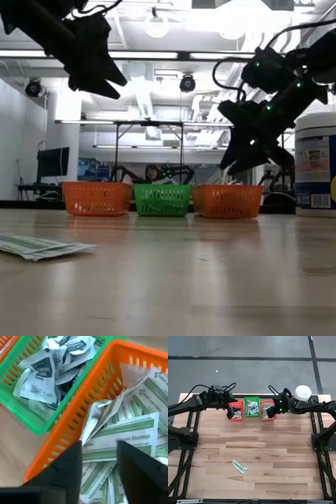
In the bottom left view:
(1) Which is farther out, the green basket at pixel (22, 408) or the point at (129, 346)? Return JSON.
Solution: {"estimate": "green basket at pixel (22, 408)"}
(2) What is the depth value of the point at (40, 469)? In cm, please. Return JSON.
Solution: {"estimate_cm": 16.0}
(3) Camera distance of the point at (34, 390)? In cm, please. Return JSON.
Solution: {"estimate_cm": 19.6}
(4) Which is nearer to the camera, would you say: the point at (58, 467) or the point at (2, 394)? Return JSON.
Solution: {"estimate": "point at (58, 467)"}
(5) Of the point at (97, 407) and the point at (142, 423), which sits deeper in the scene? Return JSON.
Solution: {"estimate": "point at (97, 407)"}
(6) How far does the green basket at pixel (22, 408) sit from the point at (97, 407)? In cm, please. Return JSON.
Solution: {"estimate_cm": 9.0}
